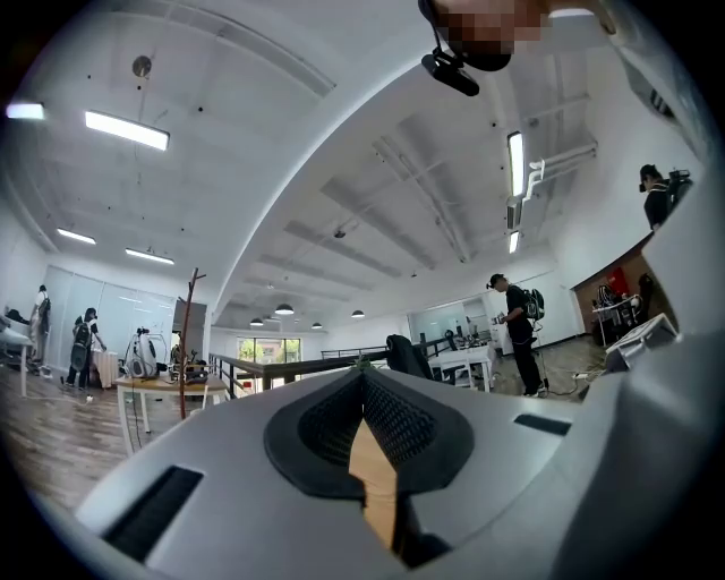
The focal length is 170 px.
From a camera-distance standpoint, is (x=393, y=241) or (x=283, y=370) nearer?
(x=283, y=370)

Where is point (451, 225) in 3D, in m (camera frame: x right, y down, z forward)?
(2.085, -1.426, 3.566)

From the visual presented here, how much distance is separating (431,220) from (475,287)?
10.962ft

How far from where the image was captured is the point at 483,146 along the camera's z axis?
1.780m

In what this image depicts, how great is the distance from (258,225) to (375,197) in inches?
90.03

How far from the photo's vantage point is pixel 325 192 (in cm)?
253.4

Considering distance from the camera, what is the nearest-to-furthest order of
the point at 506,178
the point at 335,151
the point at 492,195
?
1. the point at 335,151
2. the point at 506,178
3. the point at 492,195

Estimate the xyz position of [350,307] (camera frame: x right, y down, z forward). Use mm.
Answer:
(-416, 795, 6763)

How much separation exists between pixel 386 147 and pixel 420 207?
65.20 inches

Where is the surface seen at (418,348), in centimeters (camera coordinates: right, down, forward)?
(63.7, 67.5, 178.7)

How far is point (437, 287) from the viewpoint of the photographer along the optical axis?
19.583 feet

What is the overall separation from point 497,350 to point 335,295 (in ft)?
20.159

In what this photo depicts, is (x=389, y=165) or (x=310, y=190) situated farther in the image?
(x=389, y=165)

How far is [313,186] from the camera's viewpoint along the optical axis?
1052mm

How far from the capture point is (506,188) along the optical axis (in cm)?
247.7

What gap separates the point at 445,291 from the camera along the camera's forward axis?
5.813m

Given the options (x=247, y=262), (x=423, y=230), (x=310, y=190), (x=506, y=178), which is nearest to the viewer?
(x=310, y=190)

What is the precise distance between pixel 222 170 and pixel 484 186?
4475 millimetres

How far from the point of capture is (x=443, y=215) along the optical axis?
3235 millimetres

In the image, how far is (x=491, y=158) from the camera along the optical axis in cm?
193.3

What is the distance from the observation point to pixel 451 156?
201.9cm

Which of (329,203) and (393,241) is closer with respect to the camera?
(329,203)

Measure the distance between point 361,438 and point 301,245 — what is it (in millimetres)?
4013
